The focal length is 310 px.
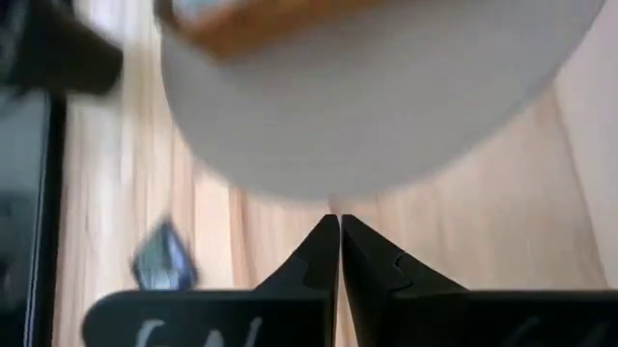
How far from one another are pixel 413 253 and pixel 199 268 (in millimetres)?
181

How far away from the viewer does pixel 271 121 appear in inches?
9.84

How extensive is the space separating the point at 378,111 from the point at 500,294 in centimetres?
18.4

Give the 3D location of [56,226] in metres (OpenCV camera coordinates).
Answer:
(-0.327, 0.065, 0.396)

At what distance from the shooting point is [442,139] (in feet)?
0.612

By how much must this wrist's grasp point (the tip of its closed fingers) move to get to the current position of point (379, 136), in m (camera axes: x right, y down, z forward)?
(0.034, -0.045, 0.096)

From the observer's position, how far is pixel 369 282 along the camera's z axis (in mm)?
69

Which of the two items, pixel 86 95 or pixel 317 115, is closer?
pixel 317 115

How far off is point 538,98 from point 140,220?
343mm

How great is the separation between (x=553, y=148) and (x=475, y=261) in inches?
2.83

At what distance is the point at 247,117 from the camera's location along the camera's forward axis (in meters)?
0.262

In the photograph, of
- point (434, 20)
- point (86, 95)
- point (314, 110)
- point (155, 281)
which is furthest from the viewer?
point (86, 95)

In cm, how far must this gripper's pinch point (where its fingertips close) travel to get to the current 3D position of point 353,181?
10.3

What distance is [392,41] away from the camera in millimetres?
210

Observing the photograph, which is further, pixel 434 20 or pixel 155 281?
pixel 155 281

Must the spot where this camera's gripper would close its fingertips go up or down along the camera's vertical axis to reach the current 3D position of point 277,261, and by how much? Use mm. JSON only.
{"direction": "down", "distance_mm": 45}

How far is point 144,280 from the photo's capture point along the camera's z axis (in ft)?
0.954

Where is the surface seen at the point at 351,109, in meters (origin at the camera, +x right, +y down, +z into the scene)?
(0.028, -0.047, 0.218)

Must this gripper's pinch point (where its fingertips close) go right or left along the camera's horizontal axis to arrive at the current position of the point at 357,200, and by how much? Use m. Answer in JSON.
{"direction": "right", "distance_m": 0.021}

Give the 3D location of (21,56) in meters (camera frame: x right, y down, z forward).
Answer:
(-0.272, -0.113, 0.291)

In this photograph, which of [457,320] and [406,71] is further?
[406,71]

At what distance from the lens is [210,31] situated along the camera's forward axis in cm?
24.0

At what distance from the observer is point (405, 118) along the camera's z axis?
199mm

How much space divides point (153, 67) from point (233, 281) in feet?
0.814

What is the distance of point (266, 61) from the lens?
260mm

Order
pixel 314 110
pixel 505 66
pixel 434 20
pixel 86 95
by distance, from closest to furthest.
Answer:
pixel 505 66, pixel 434 20, pixel 314 110, pixel 86 95

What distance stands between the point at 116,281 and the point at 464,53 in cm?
37.3
